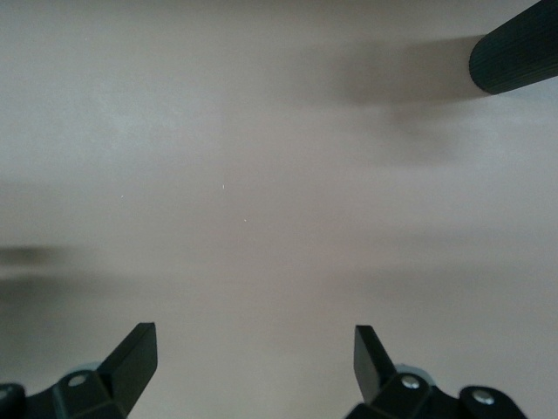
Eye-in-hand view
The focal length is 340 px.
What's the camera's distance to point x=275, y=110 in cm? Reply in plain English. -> It's about 55.1 cm away.
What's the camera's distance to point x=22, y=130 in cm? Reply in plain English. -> It's about 55.6 cm away.
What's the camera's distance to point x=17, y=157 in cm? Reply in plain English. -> It's about 56.2 cm away.
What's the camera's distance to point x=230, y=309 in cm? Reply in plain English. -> It's about 60.2 cm away.
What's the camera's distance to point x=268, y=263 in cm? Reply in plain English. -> It's about 58.9 cm away.
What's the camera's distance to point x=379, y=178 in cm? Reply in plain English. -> It's about 56.7 cm away.
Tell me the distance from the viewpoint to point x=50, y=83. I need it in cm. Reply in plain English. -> I'd say 54.5 cm.
